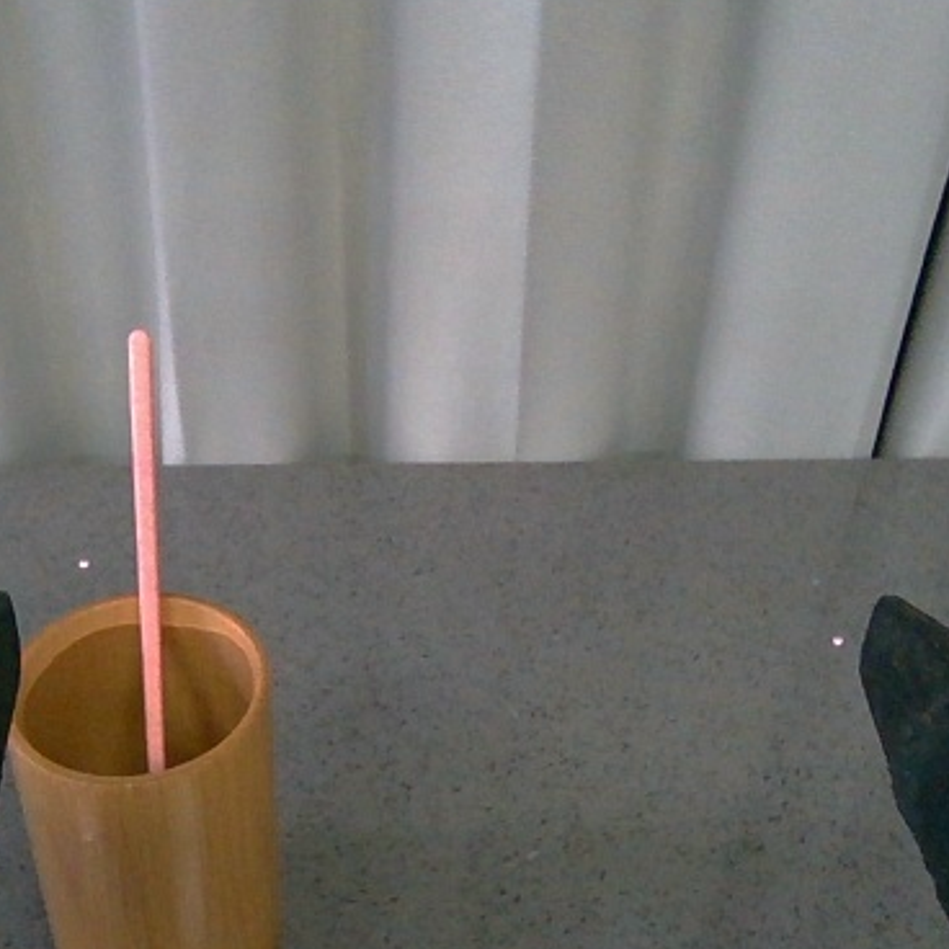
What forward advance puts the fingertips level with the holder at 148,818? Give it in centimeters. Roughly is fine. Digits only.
11
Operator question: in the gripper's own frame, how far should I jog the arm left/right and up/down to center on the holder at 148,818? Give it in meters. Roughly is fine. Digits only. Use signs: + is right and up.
(-0.06, -0.17)
